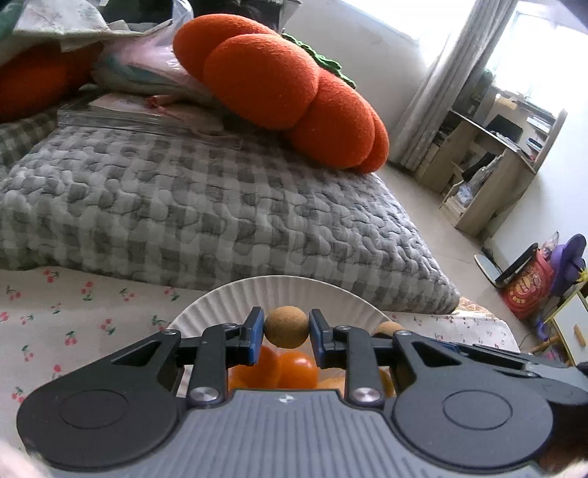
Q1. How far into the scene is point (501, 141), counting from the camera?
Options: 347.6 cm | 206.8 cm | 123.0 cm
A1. 123.0 cm

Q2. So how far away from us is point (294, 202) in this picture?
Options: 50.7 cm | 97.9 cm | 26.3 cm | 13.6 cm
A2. 26.3 cm

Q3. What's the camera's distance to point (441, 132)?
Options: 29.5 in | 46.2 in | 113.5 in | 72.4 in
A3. 72.4 in

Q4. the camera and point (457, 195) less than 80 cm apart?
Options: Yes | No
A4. No

